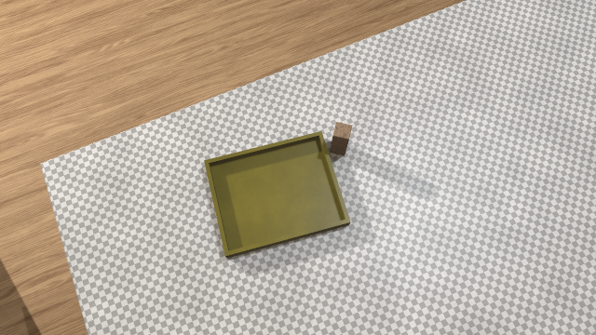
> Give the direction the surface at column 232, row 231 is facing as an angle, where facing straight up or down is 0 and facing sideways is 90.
~0 deg
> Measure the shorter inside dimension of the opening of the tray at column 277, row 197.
~144 millimetres
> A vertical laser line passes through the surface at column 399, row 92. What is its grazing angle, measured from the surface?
~90 deg
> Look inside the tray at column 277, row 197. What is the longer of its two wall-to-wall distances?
~181 millimetres
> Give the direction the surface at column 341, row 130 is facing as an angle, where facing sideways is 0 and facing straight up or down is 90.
~90 deg
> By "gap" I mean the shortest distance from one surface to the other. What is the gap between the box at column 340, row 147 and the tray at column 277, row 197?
~6 millimetres
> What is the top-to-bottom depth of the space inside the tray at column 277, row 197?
~15 millimetres
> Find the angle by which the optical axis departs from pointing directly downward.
~20 deg
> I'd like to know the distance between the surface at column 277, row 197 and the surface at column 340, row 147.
~126 millimetres
